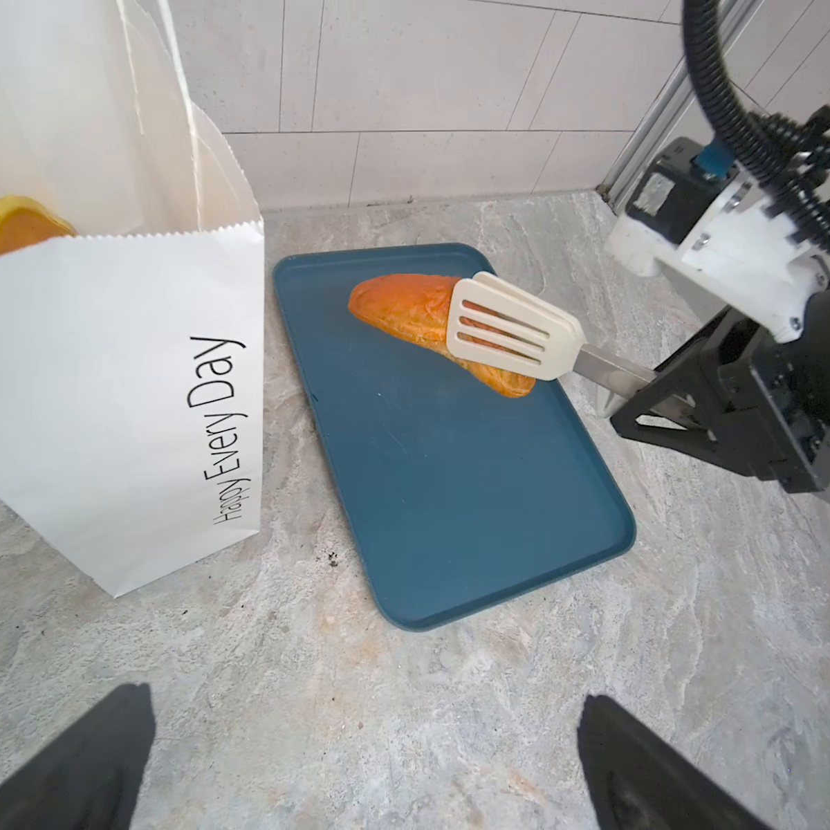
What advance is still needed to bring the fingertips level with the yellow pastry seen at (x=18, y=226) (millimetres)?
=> Around 235 millimetres
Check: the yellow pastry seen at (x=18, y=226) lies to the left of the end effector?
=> Yes
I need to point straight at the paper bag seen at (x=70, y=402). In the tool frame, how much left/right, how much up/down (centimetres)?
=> 10.3 centimetres to the left and 2.5 centimetres up
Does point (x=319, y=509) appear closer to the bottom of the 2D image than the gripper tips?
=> No
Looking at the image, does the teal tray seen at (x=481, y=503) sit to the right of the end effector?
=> Yes
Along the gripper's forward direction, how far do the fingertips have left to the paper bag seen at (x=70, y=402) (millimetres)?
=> Around 93 millimetres
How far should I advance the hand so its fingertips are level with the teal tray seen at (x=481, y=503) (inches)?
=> Around 11.6 inches
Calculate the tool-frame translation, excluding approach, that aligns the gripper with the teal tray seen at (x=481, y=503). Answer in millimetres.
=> 108 millimetres to the right and 153 millimetres down
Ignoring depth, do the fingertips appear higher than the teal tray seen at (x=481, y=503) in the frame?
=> No
